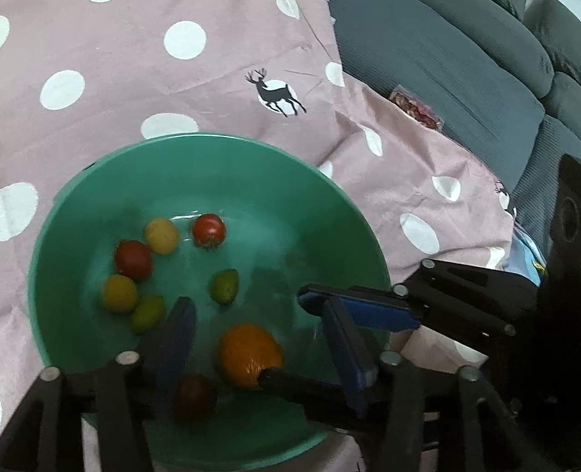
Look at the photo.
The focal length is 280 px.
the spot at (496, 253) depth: 375 mm.
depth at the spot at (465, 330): 110 mm.
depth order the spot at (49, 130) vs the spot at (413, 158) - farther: The spot at (413, 158).
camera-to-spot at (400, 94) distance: 476 mm.
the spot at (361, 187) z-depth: 353 mm.
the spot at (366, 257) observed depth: 181 mm.
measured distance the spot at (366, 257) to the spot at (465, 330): 85 mm.
